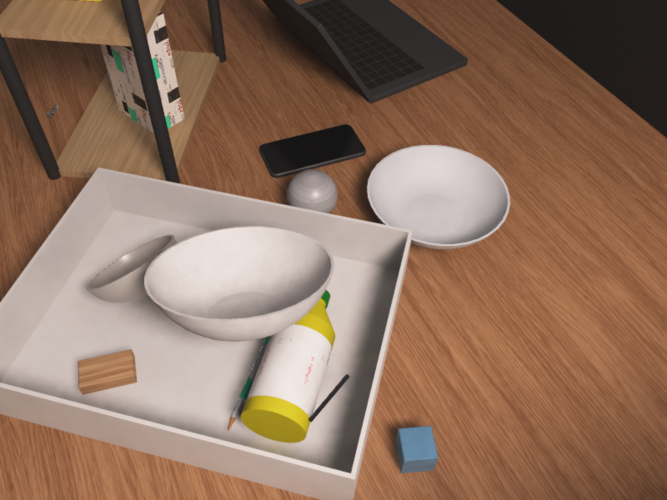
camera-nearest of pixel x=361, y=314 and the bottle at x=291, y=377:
bottle at x=291, y=377
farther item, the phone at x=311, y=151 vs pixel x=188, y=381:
phone at x=311, y=151
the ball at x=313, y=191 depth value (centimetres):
79.7
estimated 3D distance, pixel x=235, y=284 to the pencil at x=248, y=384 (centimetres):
11.2
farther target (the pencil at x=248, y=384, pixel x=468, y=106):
pixel x=468, y=106
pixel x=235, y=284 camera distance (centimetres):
71.3
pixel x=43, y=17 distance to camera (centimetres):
73.0
